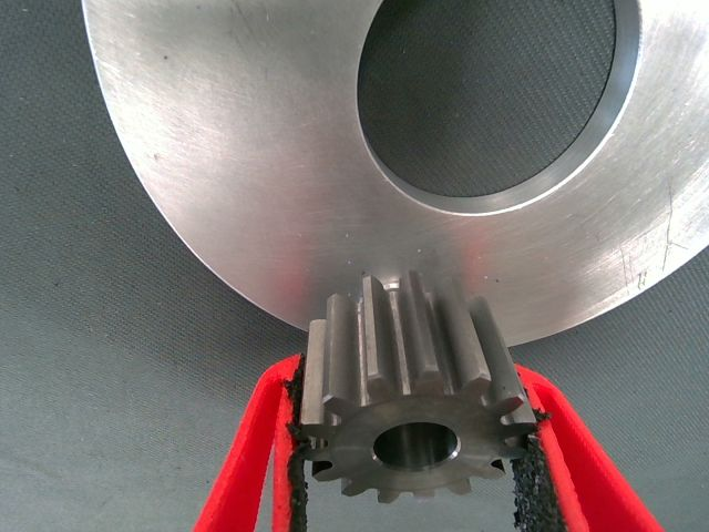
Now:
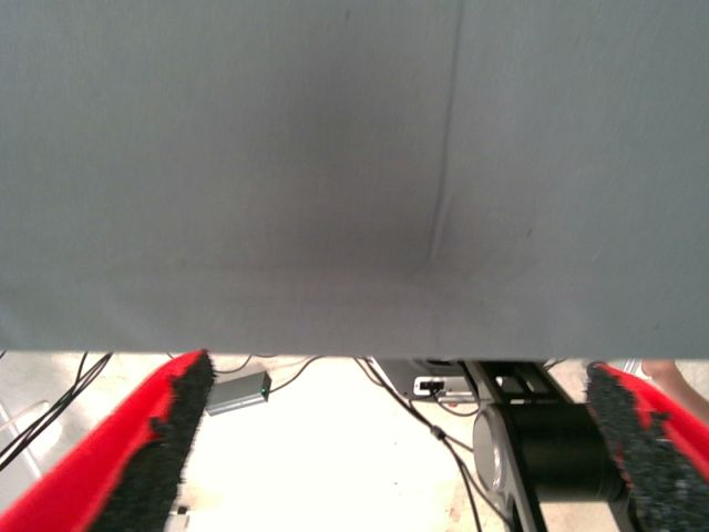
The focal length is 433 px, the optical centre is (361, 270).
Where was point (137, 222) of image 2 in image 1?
out of view
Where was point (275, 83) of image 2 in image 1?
out of view
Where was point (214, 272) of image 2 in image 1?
out of view
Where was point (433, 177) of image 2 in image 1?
out of view
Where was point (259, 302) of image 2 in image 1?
out of view
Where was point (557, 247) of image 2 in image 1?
out of view
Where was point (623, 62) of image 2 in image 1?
out of view
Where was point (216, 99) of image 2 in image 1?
out of view
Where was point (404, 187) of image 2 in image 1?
out of view
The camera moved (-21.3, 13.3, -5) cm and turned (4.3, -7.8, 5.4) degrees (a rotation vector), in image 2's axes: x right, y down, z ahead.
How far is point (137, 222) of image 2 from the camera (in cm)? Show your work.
Same point in image 1: out of view, so can't triangulate
Depth ≈ 20.7 cm
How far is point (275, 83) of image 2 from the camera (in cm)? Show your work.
Same point in image 1: out of view, so can't triangulate
Depth ≈ 17.7 cm
